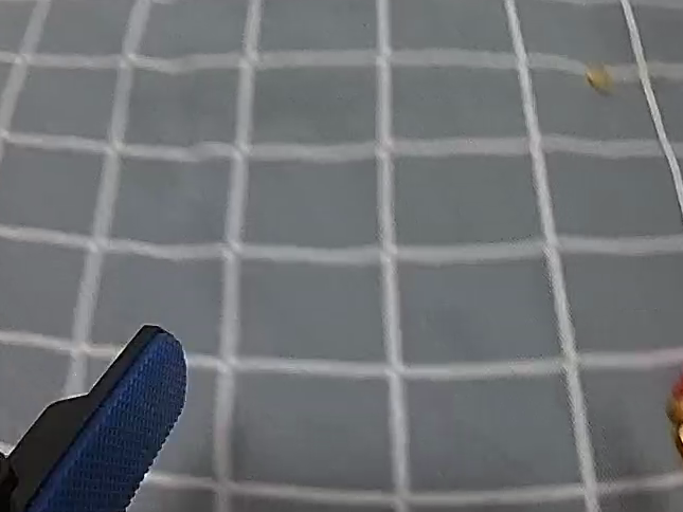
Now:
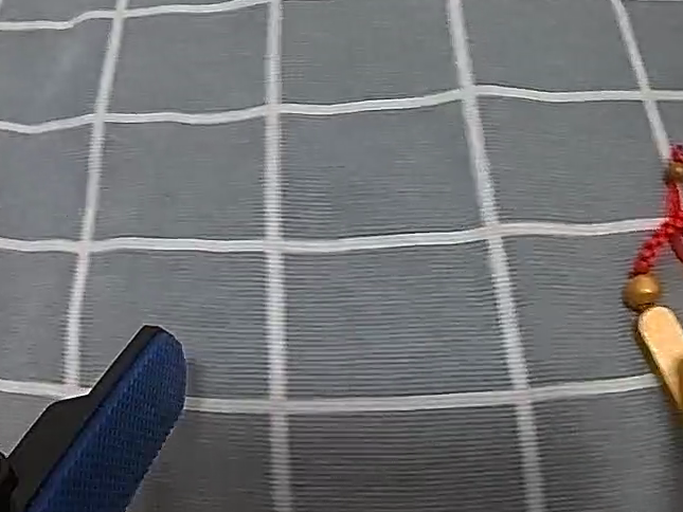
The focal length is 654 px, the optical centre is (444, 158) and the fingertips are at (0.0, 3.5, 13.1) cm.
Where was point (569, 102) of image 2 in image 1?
[631, 252]
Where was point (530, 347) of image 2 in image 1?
[597, 452]
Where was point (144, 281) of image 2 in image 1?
[279, 397]
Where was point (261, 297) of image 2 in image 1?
[385, 414]
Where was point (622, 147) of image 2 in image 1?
[673, 290]
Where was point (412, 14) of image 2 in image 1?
[503, 172]
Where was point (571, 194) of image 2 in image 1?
[631, 329]
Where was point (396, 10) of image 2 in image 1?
[490, 168]
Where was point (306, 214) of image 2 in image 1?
[420, 344]
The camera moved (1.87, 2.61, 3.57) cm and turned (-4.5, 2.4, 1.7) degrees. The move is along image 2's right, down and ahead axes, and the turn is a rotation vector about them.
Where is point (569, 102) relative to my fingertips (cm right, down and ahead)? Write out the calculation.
Same point in image 1: (631, 252)
Lens distortion: small
Without the rotation = (631, 252) rotated by (4.5, -2.4, -1.7) degrees = (602, 194)
Disparity in y = 194 − 102 = 92 px
Pixels from centre = 194 − 158 = 36 px
Depth = (focal length × move down − pixels from centre × move ahead) / disparity = (654 × 2.61 − 36 × 3.57) / 92 = (1706.94 − 128.52) / 92 = 1578.42 / 92 = 17.2 cm
Right of the camera = (x − centre x) × depth / focal length = (569 − 444) × 17.2 / 654 = 3.3 cm
Down from the camera = (y − centre y) × depth / focal length = (102 − 158) × 17.2 / 654 = -1.5 cm
Offset = (right, down, depth) − fingertips = (3.3, -1.5, 17.2) − (0.0, 3.5, 13.1) = (3.3, -5.0, 4.1) cm
If I closed now, would that point be between the fingertips? no
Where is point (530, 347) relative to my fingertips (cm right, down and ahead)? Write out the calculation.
Same point in image 1: (597, 452)
Lens distortion: too large to triangulate
Depth by eye ≈ 13.4 cm
Right of the camera = (x − centre x) × depth / focal length = (530 − 444) × 13.4 / 654 = 1.8 cm
Down from the camera = (y − centre y) × depth / focal length = (347 − 158) × 13.4 / 654 = 3.9 cm
Offset = (right, down, depth) − fingertips = (1.8, 3.9, 13.4) − (0.0, 3.5, 13.1) = (1.8, 0.4, 0.3) cm
If I closed now, would that point be between the fingertips? yes
